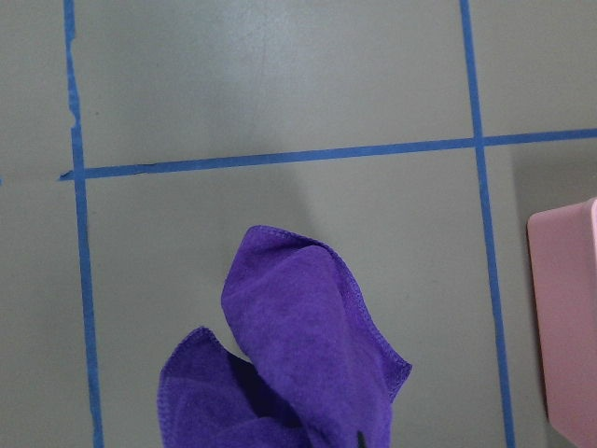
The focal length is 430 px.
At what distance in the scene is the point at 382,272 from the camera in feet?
1.414

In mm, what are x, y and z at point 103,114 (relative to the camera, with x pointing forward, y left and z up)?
(414, 189, 104)

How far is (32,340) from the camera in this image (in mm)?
398

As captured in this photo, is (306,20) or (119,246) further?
(306,20)

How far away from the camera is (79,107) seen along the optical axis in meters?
0.412

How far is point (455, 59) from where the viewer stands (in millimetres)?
450

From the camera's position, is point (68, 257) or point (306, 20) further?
point (306, 20)

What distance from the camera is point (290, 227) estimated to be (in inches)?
16.74

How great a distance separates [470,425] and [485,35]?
1.317 ft

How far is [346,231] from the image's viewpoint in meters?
0.430

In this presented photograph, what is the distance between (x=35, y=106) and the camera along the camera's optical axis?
1.340 feet

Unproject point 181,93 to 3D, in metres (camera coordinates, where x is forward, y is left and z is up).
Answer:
(0.422, 0.116, 0.126)

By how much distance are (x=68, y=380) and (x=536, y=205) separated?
0.493 metres

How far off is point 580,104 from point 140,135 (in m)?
0.459

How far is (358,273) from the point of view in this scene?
0.429 metres

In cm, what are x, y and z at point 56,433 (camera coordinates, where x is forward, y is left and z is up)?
(39.6, 22.4, -19.5)

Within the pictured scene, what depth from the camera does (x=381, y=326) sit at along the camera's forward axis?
428 millimetres

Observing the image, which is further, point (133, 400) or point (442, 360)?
point (442, 360)

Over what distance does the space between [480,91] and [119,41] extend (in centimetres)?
36.8

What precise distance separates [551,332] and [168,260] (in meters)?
0.378

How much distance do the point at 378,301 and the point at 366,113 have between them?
189mm
